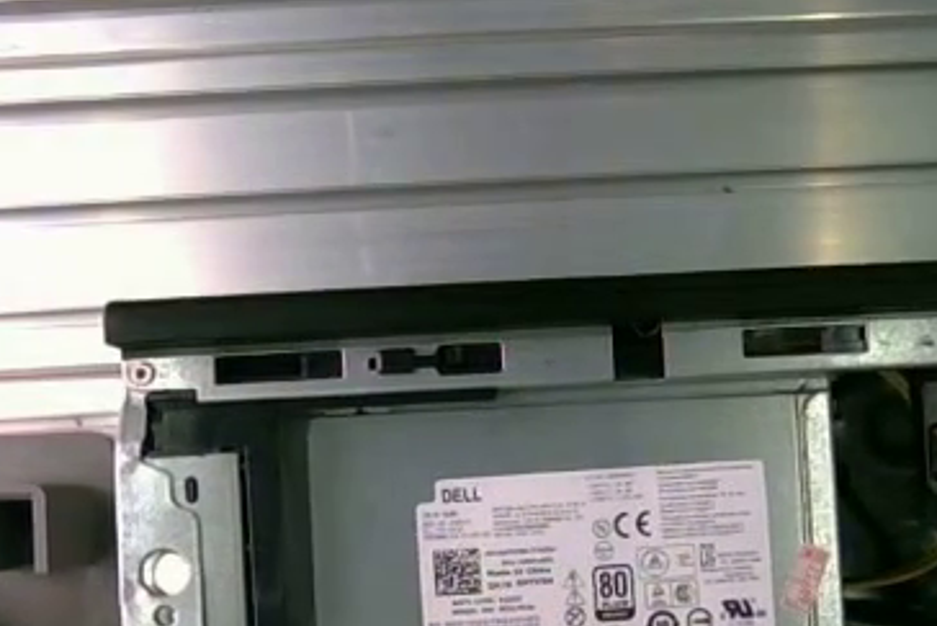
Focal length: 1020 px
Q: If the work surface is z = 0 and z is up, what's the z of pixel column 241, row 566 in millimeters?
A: Its height is 167 millimeters.
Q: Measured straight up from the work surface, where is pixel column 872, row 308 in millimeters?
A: It's 166 millimeters up.
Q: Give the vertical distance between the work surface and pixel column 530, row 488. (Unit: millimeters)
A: It's 156 millimeters up.
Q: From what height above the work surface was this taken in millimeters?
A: The camera is at 380 millimeters.
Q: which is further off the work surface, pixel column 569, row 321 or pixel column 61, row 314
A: Pixel column 569, row 321 is higher.
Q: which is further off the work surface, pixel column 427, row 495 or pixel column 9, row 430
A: It's pixel column 427, row 495.
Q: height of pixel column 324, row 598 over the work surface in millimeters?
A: It's 156 millimeters up.
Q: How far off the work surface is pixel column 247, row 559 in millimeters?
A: Its height is 166 millimeters.
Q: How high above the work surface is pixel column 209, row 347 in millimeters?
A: It's 167 millimeters up.
